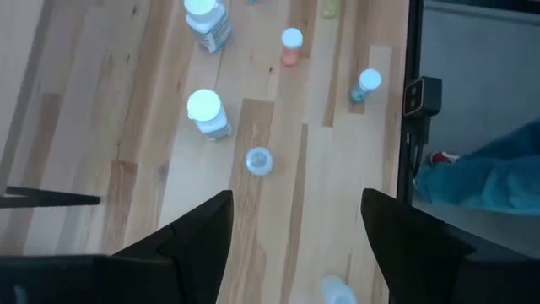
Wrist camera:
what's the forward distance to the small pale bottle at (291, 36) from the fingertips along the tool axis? Around 0.284 meters.
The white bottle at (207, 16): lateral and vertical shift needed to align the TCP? Left by 0.092 meters, then up by 0.102 meters.
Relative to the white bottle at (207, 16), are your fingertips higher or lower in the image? Lower.
